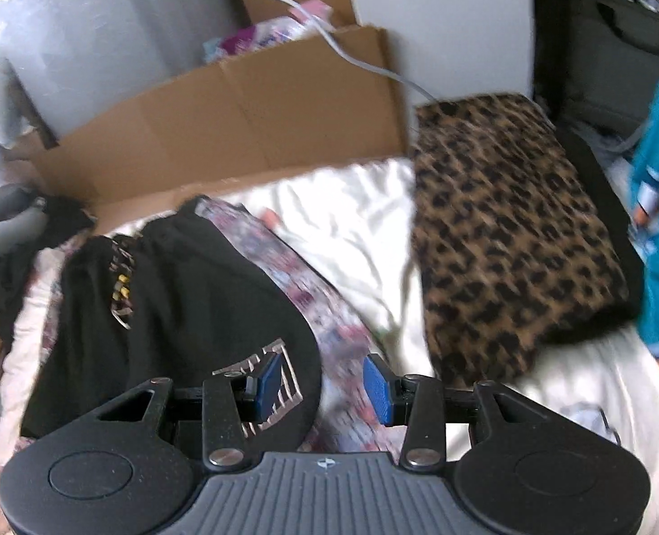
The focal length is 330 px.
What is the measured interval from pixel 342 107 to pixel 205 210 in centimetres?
25.4

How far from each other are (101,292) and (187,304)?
6.64 inches

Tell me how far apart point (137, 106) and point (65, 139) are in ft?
0.944

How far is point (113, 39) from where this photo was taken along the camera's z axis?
1.392 ft

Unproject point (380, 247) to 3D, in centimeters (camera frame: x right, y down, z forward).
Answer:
(6.0, -2.4, 39.2)

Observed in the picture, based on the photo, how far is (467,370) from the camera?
262 millimetres

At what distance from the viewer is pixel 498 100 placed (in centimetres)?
37.8

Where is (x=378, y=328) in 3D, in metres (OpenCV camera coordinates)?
(0.049, 0.060, 0.325)

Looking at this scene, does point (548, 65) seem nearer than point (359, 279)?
No

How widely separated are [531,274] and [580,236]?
7.7 cm

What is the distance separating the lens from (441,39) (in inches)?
13.85

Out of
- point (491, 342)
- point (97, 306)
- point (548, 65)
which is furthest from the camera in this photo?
point (548, 65)

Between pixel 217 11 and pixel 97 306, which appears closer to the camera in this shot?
pixel 97 306

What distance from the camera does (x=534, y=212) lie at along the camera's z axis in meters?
0.272

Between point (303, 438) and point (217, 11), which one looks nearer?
point (303, 438)

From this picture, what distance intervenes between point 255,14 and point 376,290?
0.706 metres

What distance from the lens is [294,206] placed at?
0.474 meters

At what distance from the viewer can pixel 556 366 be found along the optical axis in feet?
0.843

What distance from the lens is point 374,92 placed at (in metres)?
0.424

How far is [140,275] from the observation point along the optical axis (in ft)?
1.461

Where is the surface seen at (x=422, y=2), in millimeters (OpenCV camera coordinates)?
(118, -340, 317)

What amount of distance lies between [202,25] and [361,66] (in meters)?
0.411

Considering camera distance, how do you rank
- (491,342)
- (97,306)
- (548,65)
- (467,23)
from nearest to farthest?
(491,342) < (467,23) < (97,306) < (548,65)
